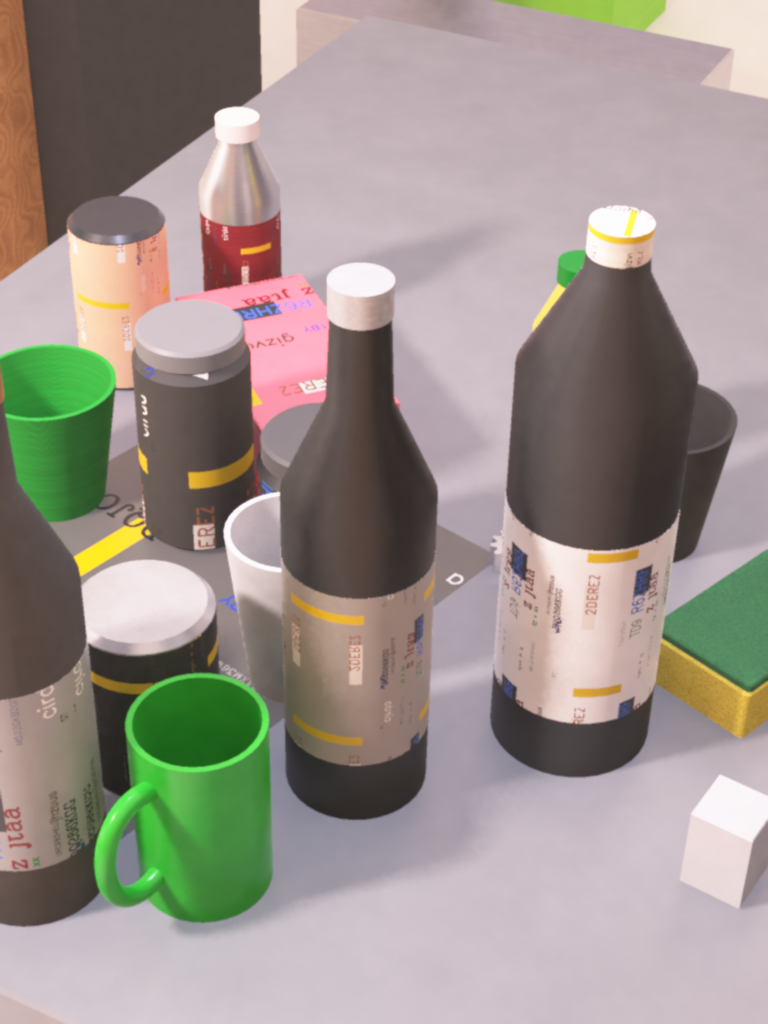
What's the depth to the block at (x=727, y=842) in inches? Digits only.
34.8

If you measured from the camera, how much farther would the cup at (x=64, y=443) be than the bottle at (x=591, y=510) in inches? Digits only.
9.3

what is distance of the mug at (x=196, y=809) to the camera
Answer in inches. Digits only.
33.2

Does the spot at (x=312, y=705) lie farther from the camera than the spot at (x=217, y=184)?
No

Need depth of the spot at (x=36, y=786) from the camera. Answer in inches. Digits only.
32.8

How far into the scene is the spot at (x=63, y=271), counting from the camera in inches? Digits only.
55.3

